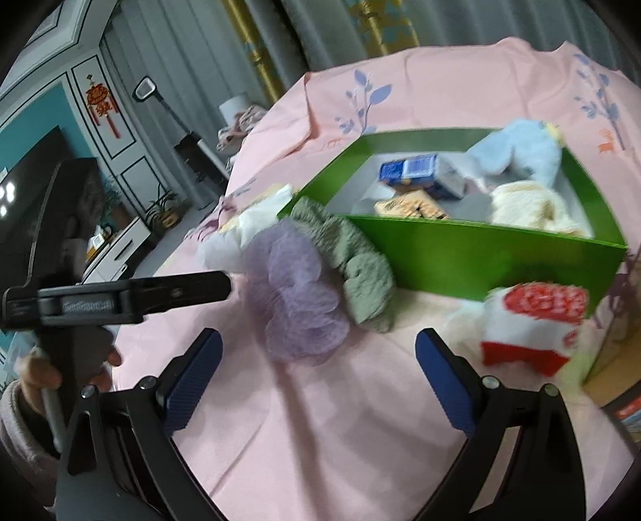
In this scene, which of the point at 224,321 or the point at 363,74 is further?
the point at 363,74

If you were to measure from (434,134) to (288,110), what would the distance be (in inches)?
18.69

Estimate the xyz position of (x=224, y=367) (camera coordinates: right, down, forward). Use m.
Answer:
(-0.085, 0.092, 0.189)

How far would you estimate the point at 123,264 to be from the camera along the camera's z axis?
1.543 meters

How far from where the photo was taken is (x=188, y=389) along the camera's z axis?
72mm

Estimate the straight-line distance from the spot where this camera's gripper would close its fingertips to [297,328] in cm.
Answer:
3.6

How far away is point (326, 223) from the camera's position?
0.155m

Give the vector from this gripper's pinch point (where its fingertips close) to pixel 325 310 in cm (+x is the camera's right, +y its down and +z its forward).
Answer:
(0.1, -0.6, 2.3)

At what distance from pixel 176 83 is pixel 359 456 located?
1950 millimetres

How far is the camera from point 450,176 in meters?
0.185

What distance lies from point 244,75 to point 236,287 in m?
1.286

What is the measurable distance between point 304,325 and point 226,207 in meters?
0.347

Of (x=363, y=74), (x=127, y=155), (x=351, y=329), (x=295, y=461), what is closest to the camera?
(x=295, y=461)

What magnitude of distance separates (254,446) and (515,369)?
0.176 m

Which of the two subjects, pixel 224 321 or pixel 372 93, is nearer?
pixel 224 321

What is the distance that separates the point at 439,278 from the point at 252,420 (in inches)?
6.53

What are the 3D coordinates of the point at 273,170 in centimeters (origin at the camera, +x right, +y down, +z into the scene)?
(-11.0, -20.7, 52.5)

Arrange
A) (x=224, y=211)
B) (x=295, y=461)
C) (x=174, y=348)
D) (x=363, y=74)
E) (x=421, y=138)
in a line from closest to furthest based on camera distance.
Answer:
(x=295, y=461), (x=174, y=348), (x=421, y=138), (x=224, y=211), (x=363, y=74)

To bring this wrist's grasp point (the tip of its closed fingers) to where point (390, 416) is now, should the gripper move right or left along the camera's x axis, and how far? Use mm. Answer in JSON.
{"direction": "right", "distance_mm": 40}

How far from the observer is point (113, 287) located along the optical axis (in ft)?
0.261

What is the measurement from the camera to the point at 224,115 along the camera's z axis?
38.39 inches

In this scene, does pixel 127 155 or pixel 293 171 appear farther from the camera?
pixel 127 155

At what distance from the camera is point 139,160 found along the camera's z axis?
67.94 inches

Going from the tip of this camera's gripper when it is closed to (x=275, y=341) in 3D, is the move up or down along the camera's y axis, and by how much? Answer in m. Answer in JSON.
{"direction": "down", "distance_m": 0.022}

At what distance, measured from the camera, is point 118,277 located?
1.507 metres

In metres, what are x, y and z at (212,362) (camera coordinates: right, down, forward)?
(-0.048, 0.044, 0.094)

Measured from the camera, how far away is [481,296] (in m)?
0.147
